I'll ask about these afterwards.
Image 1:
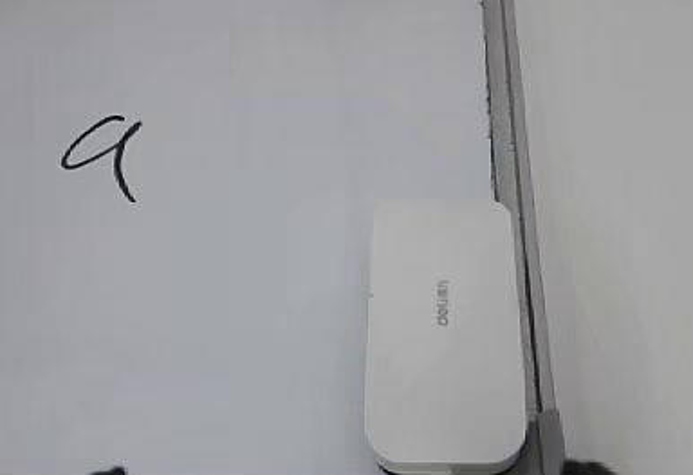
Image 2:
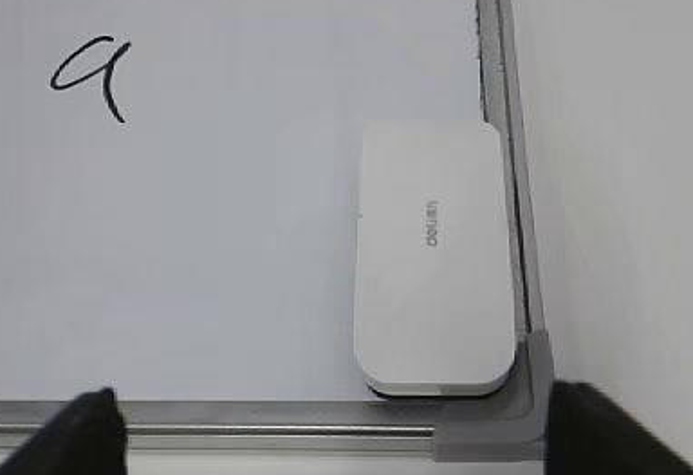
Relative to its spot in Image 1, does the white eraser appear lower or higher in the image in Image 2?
higher
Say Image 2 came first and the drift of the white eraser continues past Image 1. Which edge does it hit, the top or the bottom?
the bottom
